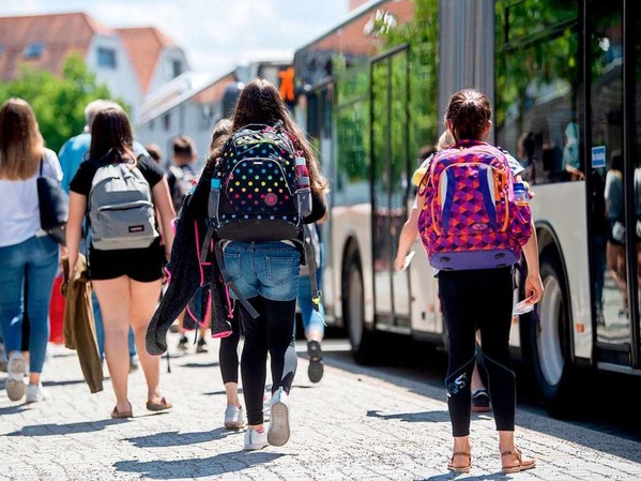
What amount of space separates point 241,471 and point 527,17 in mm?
5766

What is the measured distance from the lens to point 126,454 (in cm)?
1086

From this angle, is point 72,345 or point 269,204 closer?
point 269,204

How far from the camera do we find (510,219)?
952 cm

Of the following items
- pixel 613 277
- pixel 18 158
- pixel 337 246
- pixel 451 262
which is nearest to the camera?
pixel 451 262

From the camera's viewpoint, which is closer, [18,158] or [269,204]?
[269,204]

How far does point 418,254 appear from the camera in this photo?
17.7m

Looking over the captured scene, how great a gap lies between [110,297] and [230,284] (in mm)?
2578

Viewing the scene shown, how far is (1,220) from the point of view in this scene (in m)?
15.0

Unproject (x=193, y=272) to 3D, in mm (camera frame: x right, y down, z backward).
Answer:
(-673, 170, -11310)

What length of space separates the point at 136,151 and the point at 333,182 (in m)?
7.65

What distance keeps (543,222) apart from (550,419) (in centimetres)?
165

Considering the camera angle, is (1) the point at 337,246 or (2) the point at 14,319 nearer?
(2) the point at 14,319

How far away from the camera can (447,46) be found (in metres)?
16.7

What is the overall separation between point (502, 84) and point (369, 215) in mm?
4746

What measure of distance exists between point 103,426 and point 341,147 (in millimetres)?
9266

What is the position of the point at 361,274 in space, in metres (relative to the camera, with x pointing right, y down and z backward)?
(0.39, 0.33, -20.46)

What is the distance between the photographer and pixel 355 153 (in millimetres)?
20854

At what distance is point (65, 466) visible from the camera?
10298 millimetres

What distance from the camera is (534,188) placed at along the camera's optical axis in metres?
14.3

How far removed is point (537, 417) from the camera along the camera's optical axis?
1291 centimetres

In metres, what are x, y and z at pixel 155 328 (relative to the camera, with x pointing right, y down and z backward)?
(-0.88, 0.47, -11.46)

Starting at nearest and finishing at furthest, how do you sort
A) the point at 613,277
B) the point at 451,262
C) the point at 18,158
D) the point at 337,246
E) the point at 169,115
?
the point at 451,262 → the point at 613,277 → the point at 18,158 → the point at 337,246 → the point at 169,115
